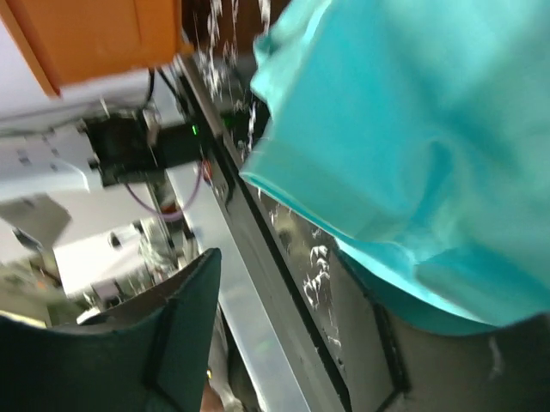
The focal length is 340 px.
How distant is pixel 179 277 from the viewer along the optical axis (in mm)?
107

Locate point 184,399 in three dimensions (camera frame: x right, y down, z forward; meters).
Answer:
(-0.026, 0.052, 0.092)

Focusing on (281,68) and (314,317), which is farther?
(314,317)

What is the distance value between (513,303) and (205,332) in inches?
4.10

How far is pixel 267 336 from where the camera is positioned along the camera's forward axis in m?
0.53

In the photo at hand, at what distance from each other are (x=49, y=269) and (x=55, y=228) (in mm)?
2866

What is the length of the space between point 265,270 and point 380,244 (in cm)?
31.0

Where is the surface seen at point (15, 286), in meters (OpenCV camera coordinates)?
(-2.429, 0.707, 3.066)

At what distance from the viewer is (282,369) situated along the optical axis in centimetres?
52.2

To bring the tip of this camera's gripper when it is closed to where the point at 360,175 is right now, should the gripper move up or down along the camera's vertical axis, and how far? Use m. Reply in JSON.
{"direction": "up", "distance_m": 0.033}

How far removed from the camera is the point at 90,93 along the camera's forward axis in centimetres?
69.9

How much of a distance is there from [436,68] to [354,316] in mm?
91

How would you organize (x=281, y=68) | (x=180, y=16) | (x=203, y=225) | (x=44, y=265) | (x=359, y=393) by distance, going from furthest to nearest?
(x=44, y=265), (x=203, y=225), (x=180, y=16), (x=281, y=68), (x=359, y=393)

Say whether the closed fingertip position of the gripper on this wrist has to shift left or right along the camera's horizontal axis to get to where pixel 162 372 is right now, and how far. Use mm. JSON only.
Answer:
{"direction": "left", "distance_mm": 24}

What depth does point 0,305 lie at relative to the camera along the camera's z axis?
303.1 cm

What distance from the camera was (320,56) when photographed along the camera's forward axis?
0.421 ft

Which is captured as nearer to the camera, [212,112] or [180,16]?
[180,16]

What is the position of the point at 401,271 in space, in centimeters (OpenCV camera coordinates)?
(4.8, 2.4, 13.0)

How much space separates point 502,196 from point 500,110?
29mm

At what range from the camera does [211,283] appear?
0.420 ft

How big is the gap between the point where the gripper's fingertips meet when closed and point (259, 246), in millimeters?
279

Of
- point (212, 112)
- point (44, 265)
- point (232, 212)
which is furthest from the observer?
point (44, 265)

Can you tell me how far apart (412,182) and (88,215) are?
128.6 cm

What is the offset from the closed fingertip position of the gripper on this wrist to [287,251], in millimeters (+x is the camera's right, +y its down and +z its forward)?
(11, 25, 202)

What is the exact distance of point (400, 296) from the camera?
91 millimetres

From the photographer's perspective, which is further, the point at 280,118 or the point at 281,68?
the point at 281,68

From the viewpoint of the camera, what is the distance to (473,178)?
4.63 inches
